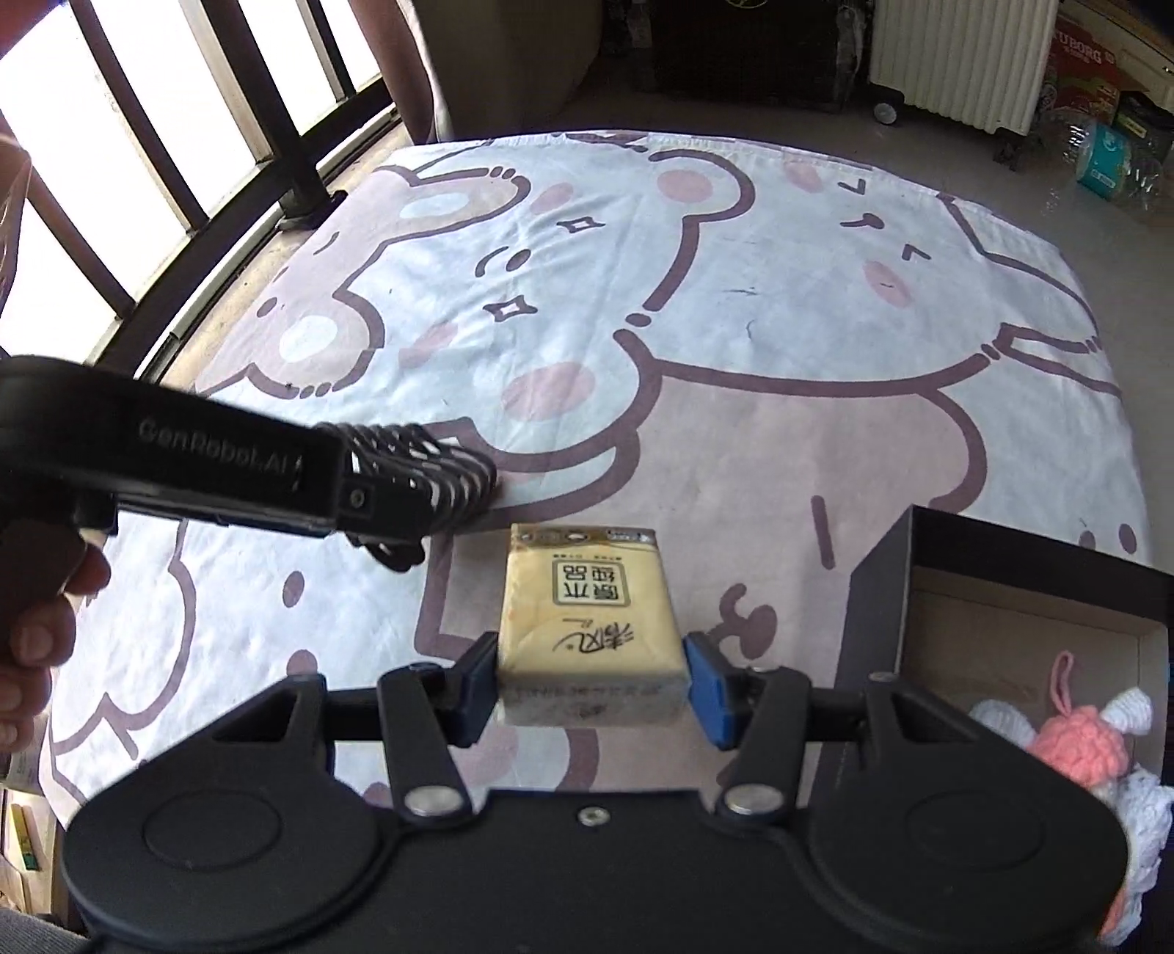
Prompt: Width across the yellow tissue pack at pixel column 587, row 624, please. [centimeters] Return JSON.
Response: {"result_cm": 4}

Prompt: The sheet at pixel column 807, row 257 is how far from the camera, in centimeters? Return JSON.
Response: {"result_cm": 33}

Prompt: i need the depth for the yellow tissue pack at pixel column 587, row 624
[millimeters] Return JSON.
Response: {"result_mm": 133}

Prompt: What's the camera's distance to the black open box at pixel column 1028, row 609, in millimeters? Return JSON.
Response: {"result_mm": 197}

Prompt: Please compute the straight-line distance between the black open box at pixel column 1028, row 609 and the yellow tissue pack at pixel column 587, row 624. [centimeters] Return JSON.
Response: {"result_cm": 22}

